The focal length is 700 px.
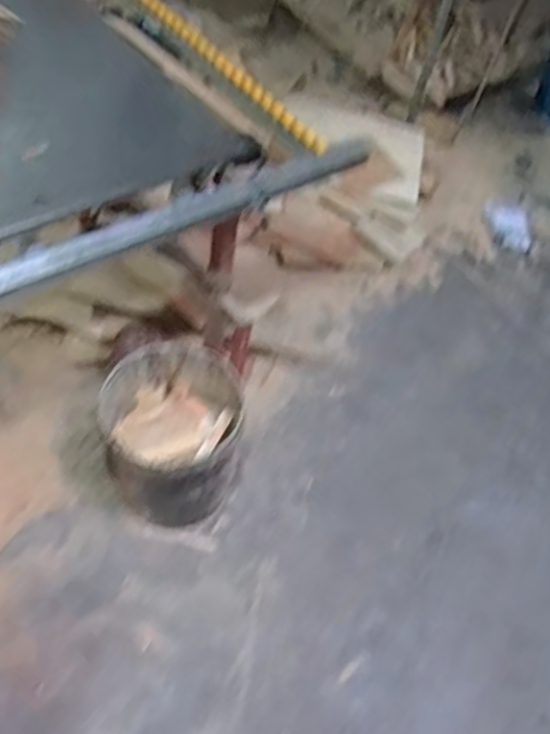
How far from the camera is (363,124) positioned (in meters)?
2.25

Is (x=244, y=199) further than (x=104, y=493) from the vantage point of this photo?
No

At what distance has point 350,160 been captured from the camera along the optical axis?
126.5cm

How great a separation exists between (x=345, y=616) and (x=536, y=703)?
39.0 cm

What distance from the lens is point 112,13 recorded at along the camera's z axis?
1.47 metres

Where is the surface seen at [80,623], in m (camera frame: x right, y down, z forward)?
(-0.384, 0.504, 1.404)

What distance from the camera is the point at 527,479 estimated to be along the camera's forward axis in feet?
5.47

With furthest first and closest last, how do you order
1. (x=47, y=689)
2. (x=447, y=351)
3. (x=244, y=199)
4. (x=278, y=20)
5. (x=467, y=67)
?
(x=278, y=20) > (x=467, y=67) > (x=447, y=351) > (x=47, y=689) > (x=244, y=199)

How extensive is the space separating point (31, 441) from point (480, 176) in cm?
158.6

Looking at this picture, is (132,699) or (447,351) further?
(447,351)

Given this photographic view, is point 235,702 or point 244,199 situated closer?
point 244,199

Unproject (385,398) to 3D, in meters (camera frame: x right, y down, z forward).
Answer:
(0.279, 0.078, 1.780)

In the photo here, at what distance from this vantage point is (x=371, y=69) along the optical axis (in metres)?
2.32

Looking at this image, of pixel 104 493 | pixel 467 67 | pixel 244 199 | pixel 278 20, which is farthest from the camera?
pixel 278 20

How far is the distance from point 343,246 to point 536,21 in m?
1.12

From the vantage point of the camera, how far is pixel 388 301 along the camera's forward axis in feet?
6.44

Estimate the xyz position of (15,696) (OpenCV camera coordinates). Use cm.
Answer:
(-48.3, 61.1, 133.3)

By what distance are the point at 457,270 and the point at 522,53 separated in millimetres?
950

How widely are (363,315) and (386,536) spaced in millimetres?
627

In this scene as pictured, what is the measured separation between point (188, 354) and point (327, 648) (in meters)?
0.65

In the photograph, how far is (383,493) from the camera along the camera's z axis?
5.319ft

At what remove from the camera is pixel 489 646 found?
56.76 inches

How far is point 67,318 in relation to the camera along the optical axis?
5.861ft
